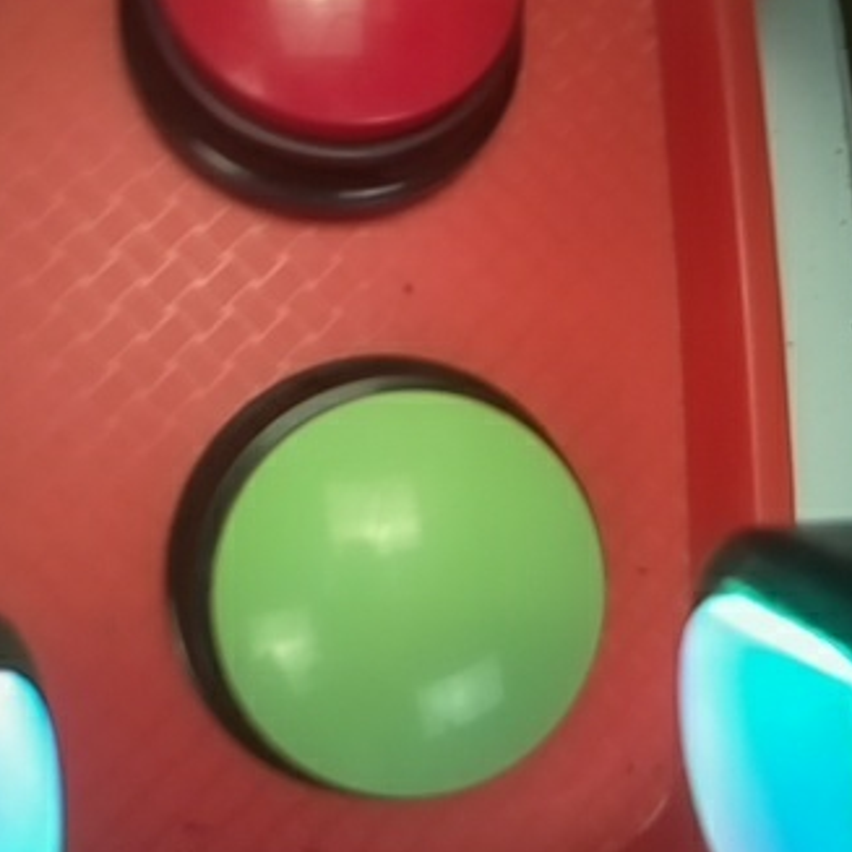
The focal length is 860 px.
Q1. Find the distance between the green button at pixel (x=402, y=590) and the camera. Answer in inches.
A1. Depth: 5.7in.

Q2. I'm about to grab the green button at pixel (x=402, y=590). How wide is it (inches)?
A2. I'd say 2.7in.

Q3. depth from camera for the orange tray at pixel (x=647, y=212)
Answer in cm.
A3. I'd say 19.8cm.

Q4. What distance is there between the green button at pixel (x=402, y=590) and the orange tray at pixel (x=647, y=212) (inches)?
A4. That's roughly 4.2in.

